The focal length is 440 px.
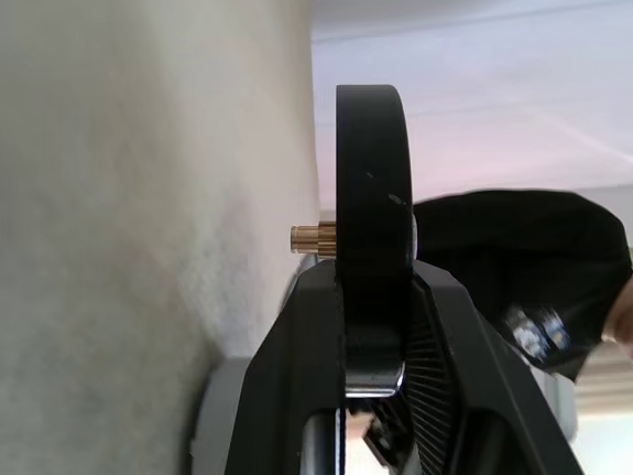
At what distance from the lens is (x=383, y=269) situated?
3.26 inches

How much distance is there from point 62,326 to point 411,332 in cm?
9.7

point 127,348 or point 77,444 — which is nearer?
point 77,444

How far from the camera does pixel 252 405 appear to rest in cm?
6.2

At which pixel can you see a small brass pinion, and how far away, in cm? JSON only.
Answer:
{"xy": [310, 237], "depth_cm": 9.8}

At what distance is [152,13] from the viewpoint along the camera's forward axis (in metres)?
0.196

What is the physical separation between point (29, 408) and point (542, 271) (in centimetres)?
92.0

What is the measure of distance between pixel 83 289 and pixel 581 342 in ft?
3.302

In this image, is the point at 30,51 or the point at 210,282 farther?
the point at 210,282

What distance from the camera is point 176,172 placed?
0.205 meters

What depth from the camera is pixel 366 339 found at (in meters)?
0.088

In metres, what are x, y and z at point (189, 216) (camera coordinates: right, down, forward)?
(-0.062, -0.010, 0.214)

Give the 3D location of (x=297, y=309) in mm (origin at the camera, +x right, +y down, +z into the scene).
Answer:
(-3, 12, 72)

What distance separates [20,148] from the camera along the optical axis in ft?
0.369

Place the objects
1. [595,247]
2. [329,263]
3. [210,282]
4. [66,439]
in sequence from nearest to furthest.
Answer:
1. [329,263]
2. [66,439]
3. [210,282]
4. [595,247]

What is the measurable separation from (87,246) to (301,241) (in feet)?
0.250

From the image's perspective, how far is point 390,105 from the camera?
0.092m

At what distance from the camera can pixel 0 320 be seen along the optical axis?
0.101 m
